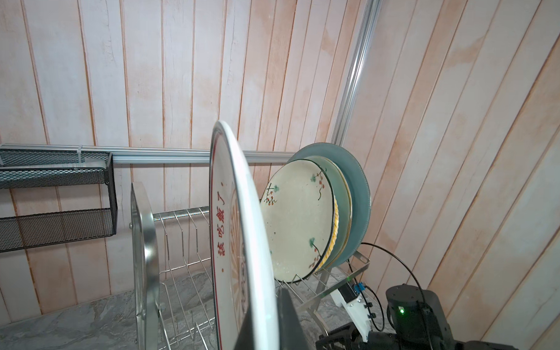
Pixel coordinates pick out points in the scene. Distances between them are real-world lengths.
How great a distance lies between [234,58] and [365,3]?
517 mm

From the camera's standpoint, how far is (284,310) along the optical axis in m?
0.076

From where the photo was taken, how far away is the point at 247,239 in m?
0.073

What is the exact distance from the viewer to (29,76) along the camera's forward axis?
369 mm

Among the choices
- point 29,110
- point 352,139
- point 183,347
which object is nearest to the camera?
point 29,110

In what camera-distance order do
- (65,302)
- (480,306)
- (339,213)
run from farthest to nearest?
(480,306)
(65,302)
(339,213)

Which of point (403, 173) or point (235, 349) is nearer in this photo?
point (235, 349)

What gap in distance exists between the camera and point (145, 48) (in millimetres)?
460

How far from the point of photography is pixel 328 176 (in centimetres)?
33.6

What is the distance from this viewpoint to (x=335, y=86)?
79.8 centimetres

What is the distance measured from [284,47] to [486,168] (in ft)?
2.041

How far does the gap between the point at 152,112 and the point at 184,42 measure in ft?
0.582

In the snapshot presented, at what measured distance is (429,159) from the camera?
0.647 meters

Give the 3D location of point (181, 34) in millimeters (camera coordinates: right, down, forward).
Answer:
(-234, -310, 491)

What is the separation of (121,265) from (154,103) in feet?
1.400

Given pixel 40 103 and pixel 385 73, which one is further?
pixel 385 73

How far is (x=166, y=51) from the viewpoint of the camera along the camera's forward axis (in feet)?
1.586

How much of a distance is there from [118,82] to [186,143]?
18.9 centimetres

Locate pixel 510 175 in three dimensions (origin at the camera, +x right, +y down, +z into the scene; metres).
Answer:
(0.545, 0.001, 0.521)

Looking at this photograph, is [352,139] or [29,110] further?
[352,139]

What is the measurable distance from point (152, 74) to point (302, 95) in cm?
45.6

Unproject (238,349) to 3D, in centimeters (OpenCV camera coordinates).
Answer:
(-1.3, 5.0, 6.1)

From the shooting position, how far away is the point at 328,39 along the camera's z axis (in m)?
0.718
